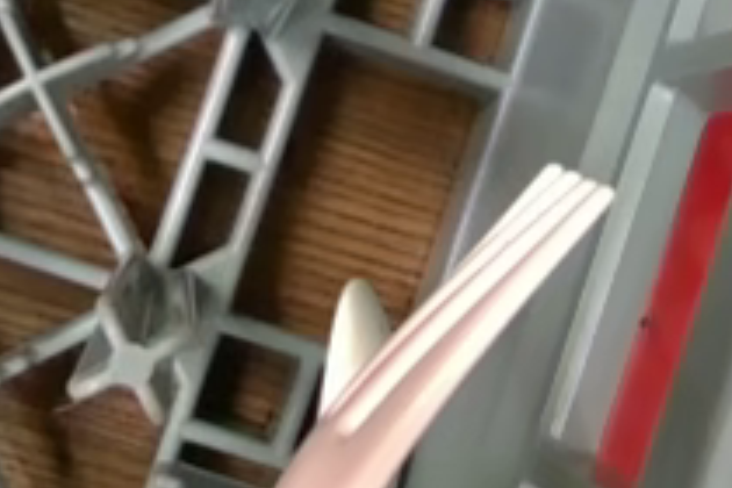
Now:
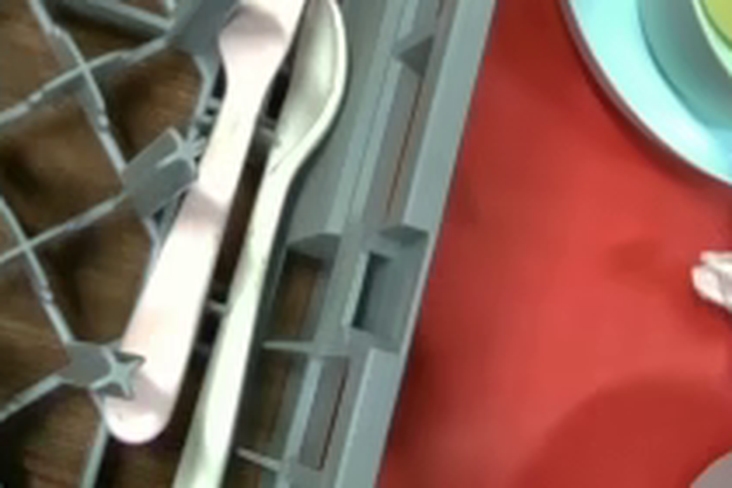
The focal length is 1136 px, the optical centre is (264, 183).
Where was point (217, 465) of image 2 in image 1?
out of view
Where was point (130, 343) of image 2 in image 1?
out of view
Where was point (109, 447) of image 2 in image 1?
out of view
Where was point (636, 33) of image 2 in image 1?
out of view
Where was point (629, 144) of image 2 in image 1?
out of view
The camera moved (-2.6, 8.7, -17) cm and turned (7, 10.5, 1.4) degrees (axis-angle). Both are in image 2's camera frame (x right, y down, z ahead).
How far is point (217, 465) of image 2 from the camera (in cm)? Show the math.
Match in image 1: out of view, so can't triangulate
Estimated depth ~ 31.7 cm
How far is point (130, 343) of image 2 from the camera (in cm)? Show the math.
Match in image 1: out of view, so can't triangulate
Estimated depth ~ 31.6 cm
